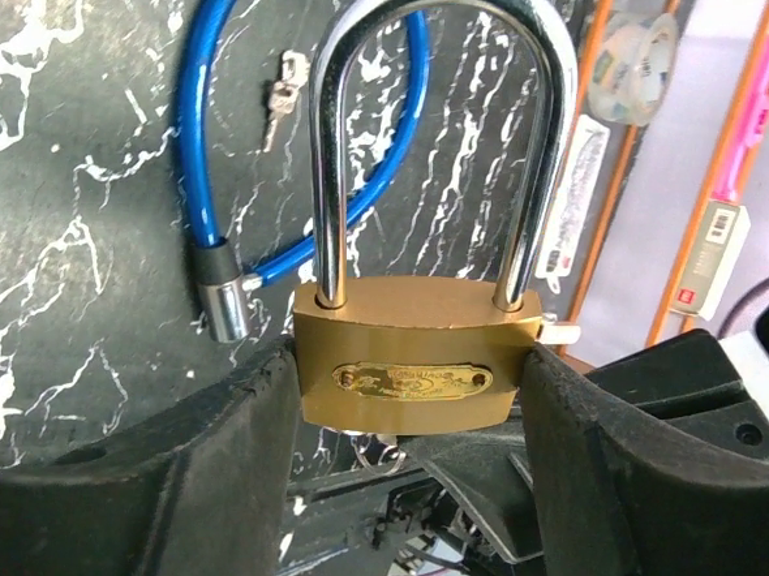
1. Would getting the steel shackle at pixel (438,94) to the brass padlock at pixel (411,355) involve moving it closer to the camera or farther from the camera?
closer
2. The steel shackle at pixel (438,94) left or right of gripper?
right
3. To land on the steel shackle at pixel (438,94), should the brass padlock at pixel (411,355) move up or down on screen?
up
